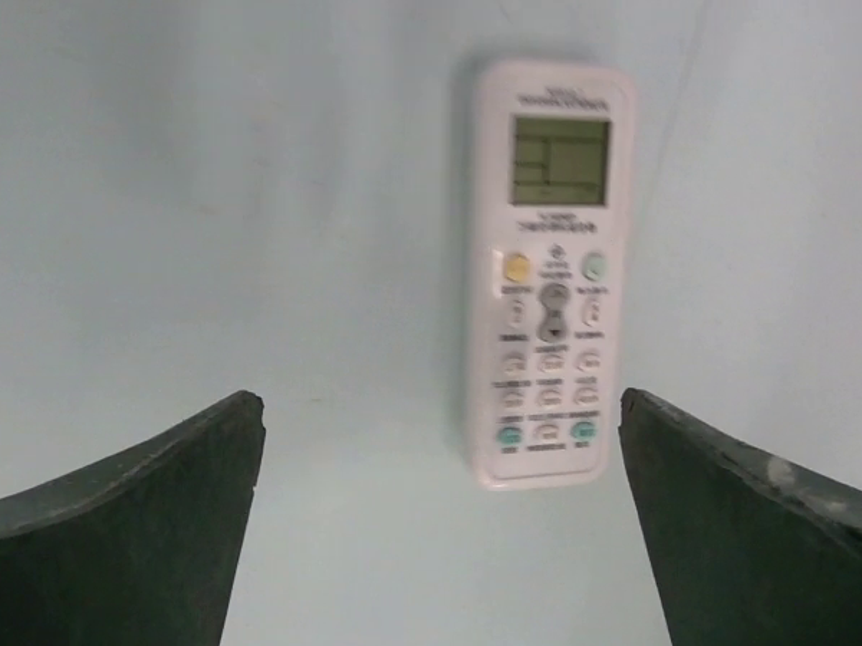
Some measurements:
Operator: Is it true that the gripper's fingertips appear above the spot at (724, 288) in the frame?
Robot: No.
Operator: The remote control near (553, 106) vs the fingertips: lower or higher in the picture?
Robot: The remote control near (553, 106) is higher in the picture.
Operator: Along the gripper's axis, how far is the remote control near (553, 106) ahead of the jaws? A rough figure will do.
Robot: 8 centimeters more.
